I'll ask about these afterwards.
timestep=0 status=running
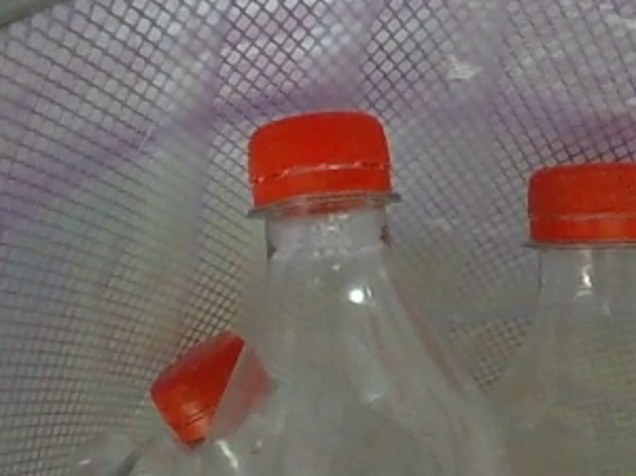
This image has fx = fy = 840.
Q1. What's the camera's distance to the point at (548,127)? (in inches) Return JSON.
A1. {"estimate_in": 7.9}

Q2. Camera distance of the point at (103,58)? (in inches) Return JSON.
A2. {"estimate_in": 6.2}

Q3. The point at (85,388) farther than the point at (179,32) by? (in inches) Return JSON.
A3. {"estimate_in": 1.7}

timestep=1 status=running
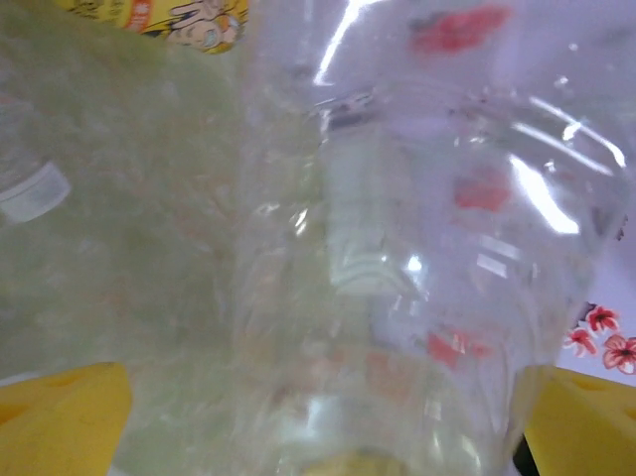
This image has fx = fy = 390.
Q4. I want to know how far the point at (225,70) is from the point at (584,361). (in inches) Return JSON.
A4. {"estimate_in": 25.8}

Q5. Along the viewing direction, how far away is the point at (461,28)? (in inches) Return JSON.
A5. {"estimate_in": 18.5}

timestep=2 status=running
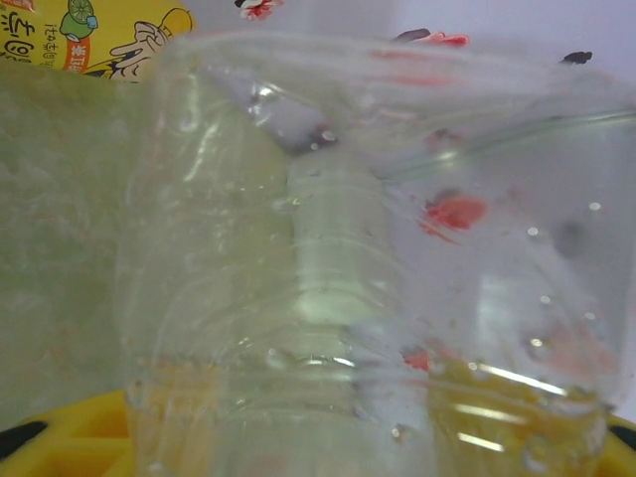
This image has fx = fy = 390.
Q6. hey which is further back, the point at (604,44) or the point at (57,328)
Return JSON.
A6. {"estimate": "point at (604,44)"}

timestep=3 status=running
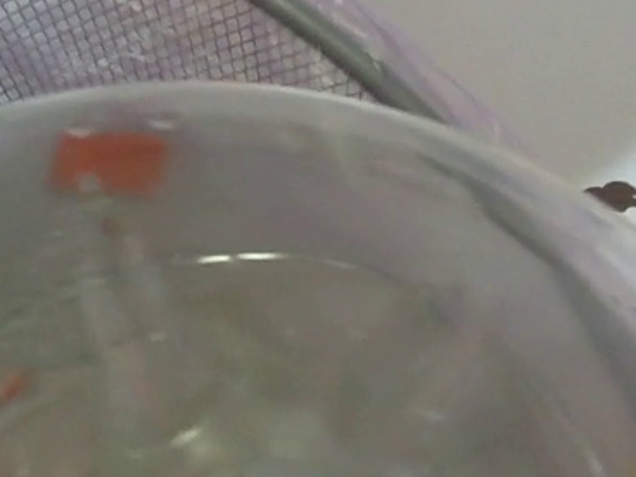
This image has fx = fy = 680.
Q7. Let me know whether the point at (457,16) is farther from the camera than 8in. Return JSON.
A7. {"estimate": true}

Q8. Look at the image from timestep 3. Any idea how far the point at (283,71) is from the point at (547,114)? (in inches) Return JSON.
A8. {"estimate_in": 8.6}

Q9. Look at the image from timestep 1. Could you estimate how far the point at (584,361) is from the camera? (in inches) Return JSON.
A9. {"estimate_in": 23.7}

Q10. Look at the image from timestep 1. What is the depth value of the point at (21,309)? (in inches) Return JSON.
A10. {"estimate_in": 7.6}

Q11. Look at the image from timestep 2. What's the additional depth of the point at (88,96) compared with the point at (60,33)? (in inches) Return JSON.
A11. {"estimate_in": 2.9}

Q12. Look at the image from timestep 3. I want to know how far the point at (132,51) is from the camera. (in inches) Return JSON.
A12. {"estimate_in": 7.2}

